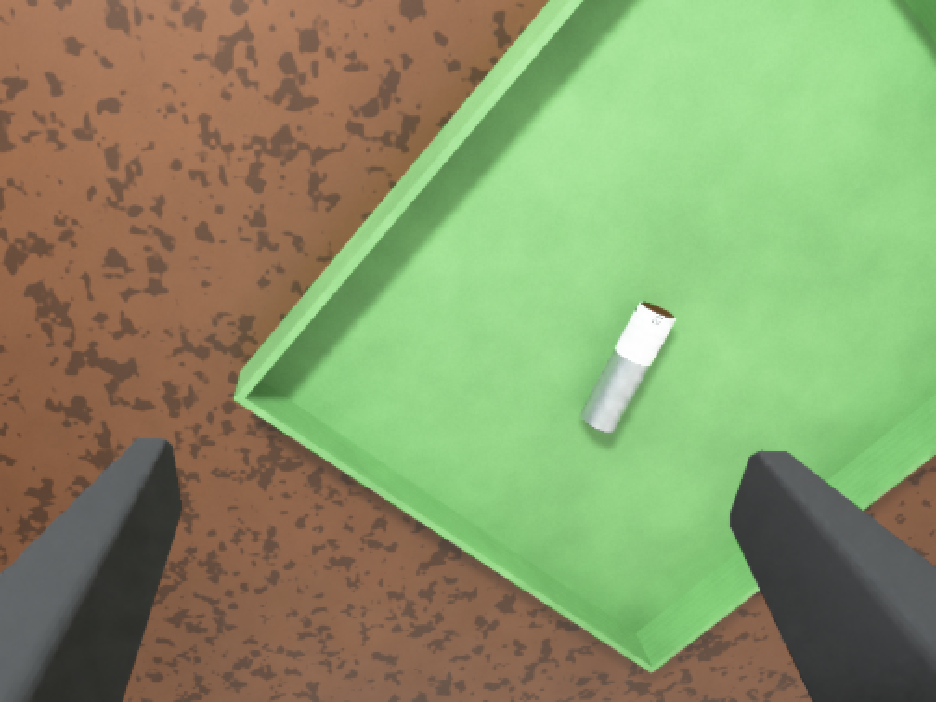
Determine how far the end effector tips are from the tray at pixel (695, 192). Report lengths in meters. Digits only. 0.199
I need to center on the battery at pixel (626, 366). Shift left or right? right
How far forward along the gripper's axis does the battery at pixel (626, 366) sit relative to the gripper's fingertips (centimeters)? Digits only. 15.2
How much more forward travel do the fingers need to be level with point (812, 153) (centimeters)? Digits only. 17.7
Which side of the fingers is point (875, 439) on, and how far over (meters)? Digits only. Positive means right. 0.195
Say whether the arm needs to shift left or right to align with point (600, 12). right
